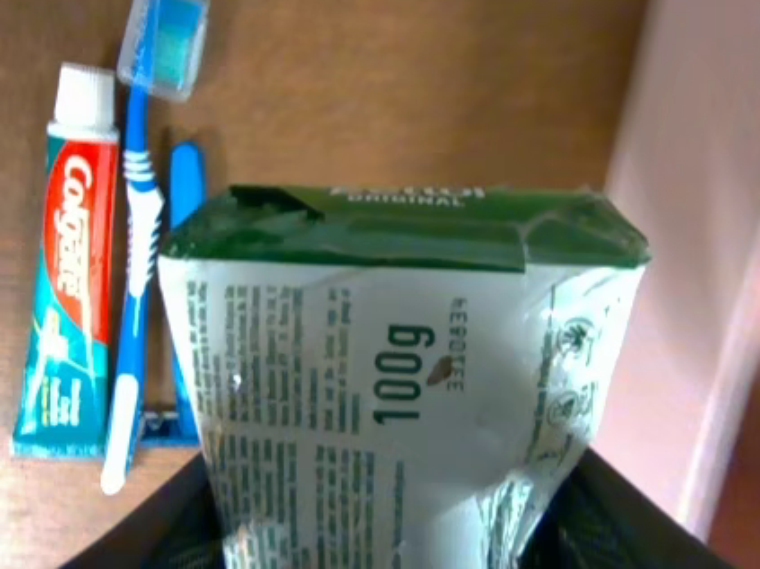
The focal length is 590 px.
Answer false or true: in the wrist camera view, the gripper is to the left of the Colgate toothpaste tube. false
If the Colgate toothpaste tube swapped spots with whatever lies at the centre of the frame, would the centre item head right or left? left
